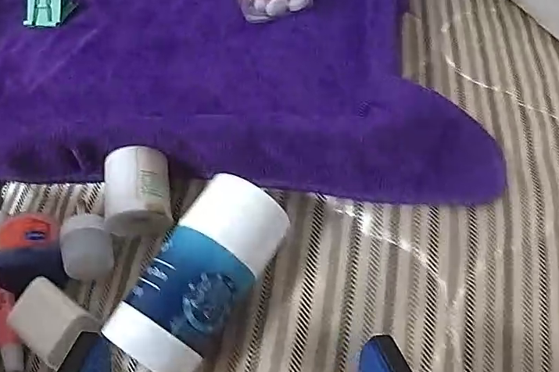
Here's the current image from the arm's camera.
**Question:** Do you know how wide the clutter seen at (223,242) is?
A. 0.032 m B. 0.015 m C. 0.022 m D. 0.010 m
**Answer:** A

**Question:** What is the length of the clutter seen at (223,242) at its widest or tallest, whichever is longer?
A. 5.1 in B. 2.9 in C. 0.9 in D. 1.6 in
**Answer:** B

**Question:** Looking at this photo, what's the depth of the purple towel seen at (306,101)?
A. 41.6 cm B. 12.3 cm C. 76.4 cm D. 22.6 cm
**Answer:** D

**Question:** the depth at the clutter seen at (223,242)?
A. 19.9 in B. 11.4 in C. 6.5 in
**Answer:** C

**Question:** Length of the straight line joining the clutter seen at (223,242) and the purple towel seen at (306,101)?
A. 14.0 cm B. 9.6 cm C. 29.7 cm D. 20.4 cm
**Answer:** B

